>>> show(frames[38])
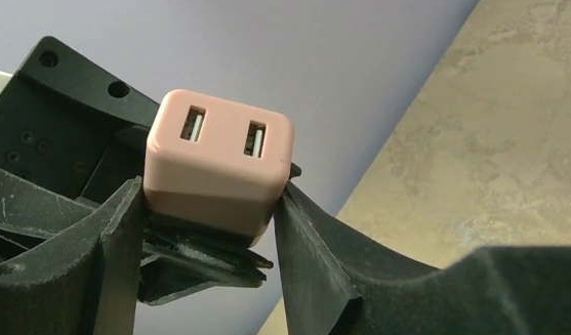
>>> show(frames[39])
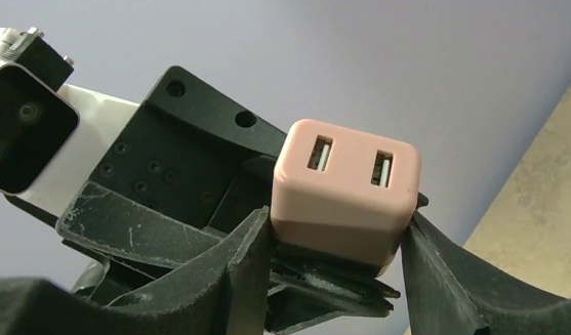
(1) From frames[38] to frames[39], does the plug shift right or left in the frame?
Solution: right
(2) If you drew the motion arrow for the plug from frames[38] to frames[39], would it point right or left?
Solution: right
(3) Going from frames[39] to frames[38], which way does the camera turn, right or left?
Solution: right
